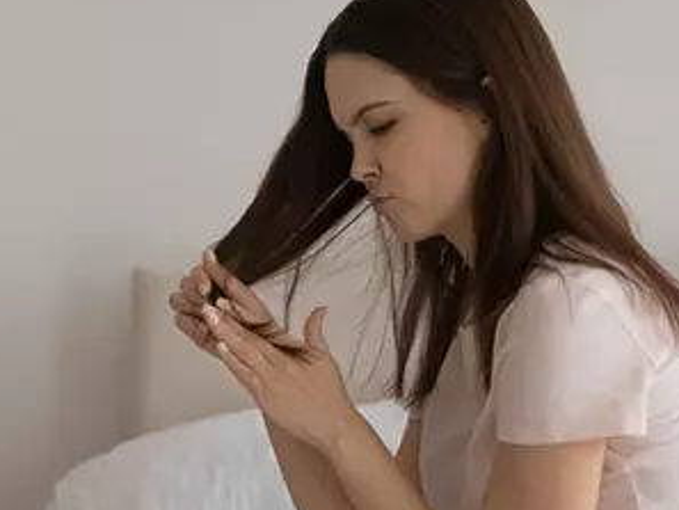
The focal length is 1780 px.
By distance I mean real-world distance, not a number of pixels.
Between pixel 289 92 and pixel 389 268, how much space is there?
0.95 m

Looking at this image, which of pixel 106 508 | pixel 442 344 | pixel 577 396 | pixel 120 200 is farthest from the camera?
pixel 120 200

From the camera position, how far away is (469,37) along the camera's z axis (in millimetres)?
1354

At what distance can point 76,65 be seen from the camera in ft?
8.16

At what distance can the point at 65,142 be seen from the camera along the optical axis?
2.48m

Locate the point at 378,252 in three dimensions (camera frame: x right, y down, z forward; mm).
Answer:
(43, -2, 1961)

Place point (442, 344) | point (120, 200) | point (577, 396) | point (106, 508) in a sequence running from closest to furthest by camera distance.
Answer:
point (577, 396)
point (442, 344)
point (106, 508)
point (120, 200)

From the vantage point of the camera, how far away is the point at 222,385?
2.35 meters

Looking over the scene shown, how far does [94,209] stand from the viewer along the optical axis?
249cm

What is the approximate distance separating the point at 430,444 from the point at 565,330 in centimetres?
25

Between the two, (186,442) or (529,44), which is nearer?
(529,44)

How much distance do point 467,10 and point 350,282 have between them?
0.99 meters

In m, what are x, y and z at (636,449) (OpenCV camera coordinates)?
(0.22, 0.15, 1.33)

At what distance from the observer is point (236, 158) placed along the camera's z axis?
2.49 meters

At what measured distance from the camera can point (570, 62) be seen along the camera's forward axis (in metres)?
2.50

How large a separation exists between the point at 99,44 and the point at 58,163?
0.57ft

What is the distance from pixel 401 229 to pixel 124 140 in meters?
1.14

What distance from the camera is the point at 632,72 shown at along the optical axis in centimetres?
249

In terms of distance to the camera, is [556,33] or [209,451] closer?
[209,451]

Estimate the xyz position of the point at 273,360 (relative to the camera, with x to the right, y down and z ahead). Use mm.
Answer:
(-51, 80, 1361)

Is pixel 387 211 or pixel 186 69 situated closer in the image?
pixel 387 211

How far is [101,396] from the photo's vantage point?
2.48 metres

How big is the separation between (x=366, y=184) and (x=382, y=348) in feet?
2.37
